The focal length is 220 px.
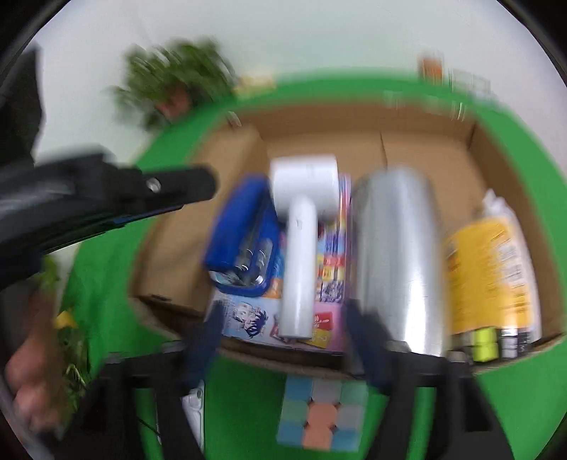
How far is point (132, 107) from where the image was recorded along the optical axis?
573mm

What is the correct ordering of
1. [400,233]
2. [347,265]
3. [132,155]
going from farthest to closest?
[132,155], [347,265], [400,233]

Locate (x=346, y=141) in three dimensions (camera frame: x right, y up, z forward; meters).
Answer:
(0.108, 0.184, 0.346)

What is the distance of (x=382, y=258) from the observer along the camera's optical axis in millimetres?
153

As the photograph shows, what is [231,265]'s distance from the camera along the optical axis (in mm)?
173

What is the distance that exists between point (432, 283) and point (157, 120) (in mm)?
1064

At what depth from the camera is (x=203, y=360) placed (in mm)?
74

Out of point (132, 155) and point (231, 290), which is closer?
point (231, 290)

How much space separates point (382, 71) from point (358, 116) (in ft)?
1.852

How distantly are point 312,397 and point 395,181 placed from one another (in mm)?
223

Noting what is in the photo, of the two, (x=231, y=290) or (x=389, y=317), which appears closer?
(x=389, y=317)

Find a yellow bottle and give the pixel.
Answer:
(489, 269)

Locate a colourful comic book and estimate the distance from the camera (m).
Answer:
(333,269), 0.196 m

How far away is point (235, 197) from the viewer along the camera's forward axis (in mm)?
215

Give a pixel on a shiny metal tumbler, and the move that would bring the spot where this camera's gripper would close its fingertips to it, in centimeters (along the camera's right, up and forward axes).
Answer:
(393,255), offset (8.1, 2.9, 2.1)

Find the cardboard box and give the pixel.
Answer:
[471, 149]

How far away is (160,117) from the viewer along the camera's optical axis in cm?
72.6

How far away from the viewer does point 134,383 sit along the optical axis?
54 millimetres

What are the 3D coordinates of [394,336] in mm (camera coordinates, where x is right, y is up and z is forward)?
(71, -60, 121)

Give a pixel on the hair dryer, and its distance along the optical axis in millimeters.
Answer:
[301,248], 183 millimeters

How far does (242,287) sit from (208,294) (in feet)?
0.144

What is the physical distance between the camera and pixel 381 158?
12.14 inches

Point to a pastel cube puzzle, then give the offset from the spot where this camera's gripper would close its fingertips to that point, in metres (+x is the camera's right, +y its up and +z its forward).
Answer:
(323, 414), offset (0.036, -0.131, 0.036)
